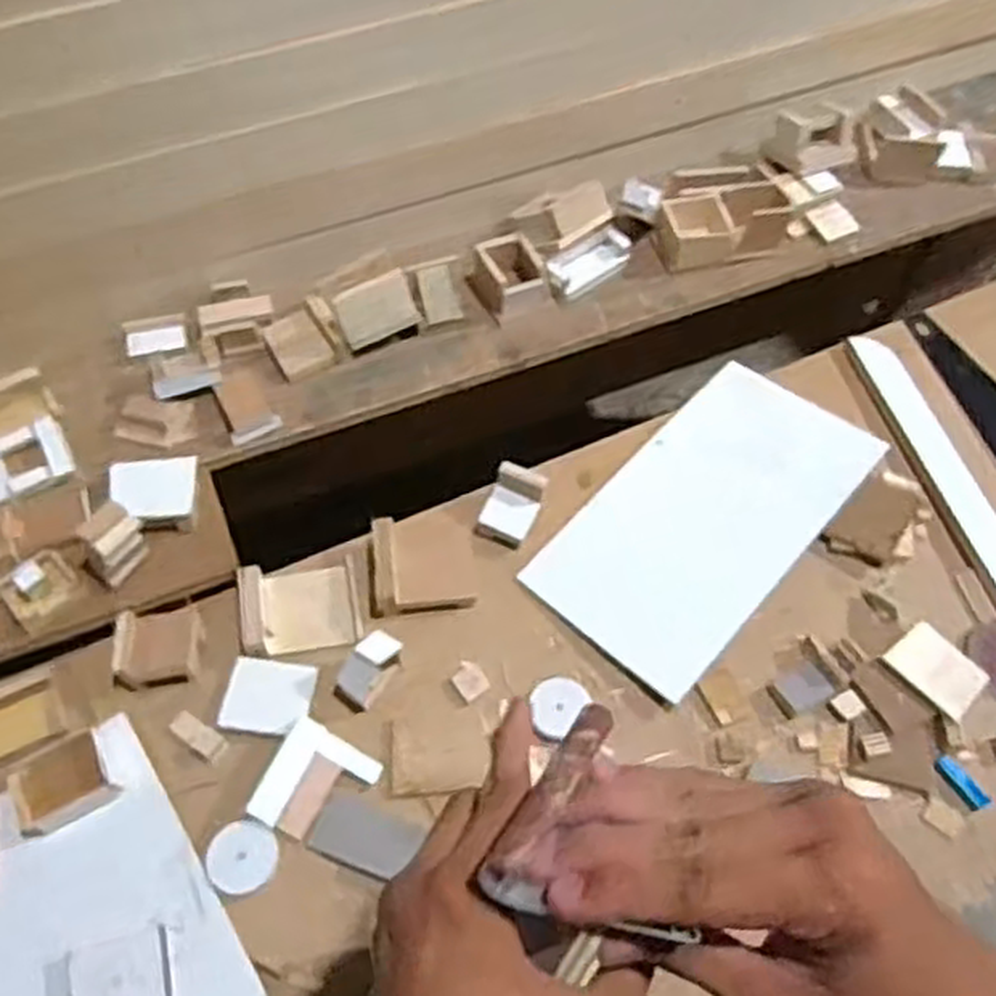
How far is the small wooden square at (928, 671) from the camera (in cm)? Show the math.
Edge pixels: (900, 638), (975, 702)
Real span ≈ 8.7 cm
Span in pixels = √((975 - 900)² + (702 - 638)²) = 99 px
Focal length ≈ 950 px
Distance from the camera = focal length × real span / span in pixels = 950 × 8.7 / 99 = 83.5 cm
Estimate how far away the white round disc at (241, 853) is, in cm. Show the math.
Edge pixels: (241, 819), (241, 896)
Real span ≈ 6.1 cm
Span in pixels = 896 - 819 = 77 px
Distance from the camera = focal length × real span / span in pixels = 950 × 6.1 / 77 = 75.3 cm
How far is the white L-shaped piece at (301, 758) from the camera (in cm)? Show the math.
Edge pixels: (331, 732), (269, 827)
Real span ≈ 9.3 cm
Span in pixels = √((331 - 269)² + (827 - 732)²) = 113 px
Distance from the camera = focal length × real span / span in pixels = 950 × 9.3 / 113 = 78.2 cm
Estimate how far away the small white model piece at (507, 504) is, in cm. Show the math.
Edge pixels: (528, 468), (498, 541)
Real span ≈ 7.6 cm
Span in pixels = √((528 - 498)² + (541 - 468)²) = 79 px
Distance from the camera = focal length × real span / span in pixels = 950 × 7.6 / 79 = 91.4 cm
